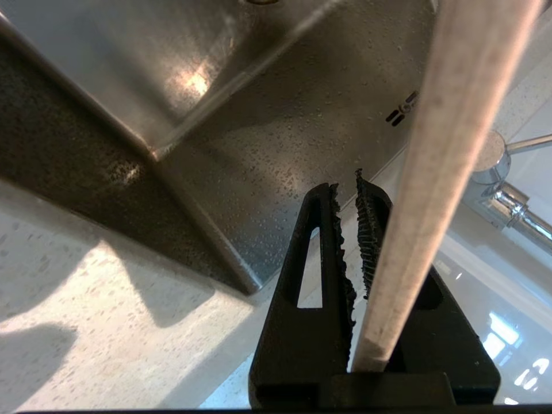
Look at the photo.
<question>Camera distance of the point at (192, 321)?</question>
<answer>about 27 centimetres</answer>
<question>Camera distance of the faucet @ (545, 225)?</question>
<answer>about 34 centimetres</answer>
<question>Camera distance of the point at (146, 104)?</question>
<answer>about 39 centimetres</answer>
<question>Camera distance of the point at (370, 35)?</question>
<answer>about 42 centimetres</answer>
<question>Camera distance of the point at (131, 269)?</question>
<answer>about 18 centimetres</answer>
